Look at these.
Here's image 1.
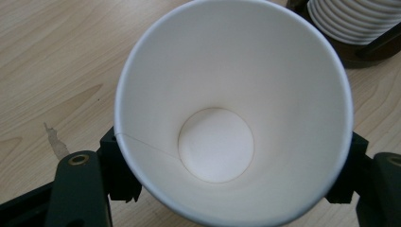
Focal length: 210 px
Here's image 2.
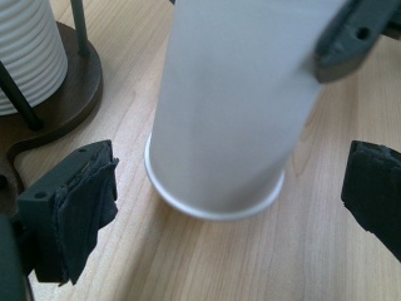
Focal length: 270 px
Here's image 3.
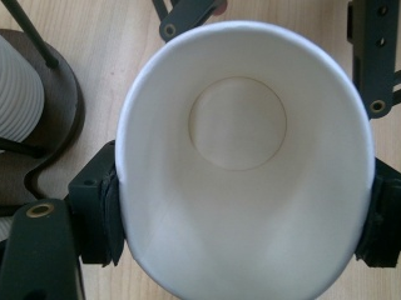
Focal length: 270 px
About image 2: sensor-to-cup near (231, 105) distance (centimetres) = 9
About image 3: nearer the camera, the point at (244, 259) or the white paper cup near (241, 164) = point at (244, 259)
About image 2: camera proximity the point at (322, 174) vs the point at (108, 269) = point at (108, 269)
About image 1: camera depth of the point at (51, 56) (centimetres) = 18
